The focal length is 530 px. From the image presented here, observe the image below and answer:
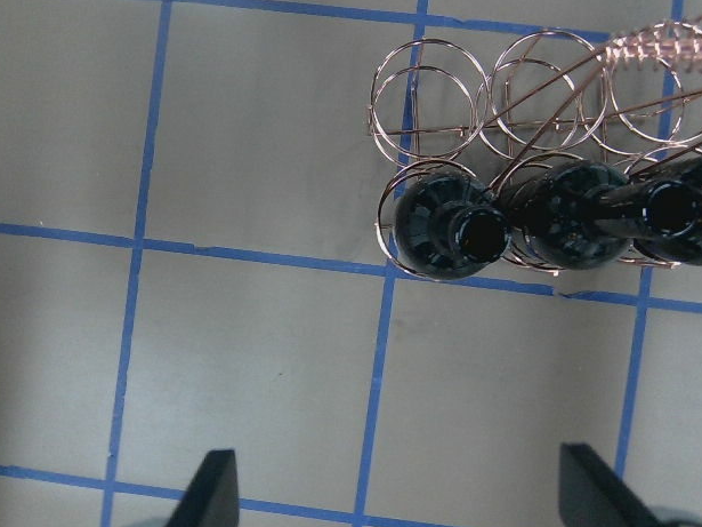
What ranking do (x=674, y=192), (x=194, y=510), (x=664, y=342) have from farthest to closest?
(x=664, y=342) > (x=674, y=192) > (x=194, y=510)

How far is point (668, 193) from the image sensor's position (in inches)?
9.51

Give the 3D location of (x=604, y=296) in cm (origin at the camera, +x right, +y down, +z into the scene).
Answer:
(23.7, 3.1, 49.0)

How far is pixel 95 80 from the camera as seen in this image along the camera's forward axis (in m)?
0.51

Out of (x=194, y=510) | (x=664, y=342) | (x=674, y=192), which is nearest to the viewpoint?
(x=194, y=510)

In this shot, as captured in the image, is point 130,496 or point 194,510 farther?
point 130,496

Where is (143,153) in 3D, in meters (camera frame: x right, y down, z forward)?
(-0.199, -0.105, 0.509)

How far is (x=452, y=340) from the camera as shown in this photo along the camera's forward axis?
0.50 metres

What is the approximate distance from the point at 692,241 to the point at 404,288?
0.784ft

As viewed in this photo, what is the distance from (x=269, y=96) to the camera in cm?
50.1

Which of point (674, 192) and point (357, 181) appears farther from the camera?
point (357, 181)

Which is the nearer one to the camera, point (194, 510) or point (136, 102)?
point (194, 510)

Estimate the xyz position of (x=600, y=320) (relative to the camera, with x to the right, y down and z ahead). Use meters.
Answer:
(0.234, 0.054, 0.491)

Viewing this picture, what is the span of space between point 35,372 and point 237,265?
22.6 centimetres

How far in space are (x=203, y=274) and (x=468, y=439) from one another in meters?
0.30

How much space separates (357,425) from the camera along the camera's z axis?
50.5 cm

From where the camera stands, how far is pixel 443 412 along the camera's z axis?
50.1cm

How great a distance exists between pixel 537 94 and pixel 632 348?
0.831 ft

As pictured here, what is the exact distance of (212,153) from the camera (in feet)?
1.66

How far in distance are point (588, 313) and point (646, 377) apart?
0.08 metres

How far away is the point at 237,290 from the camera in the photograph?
508mm

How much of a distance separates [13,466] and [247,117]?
0.41 metres

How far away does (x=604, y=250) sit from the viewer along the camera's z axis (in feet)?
1.07
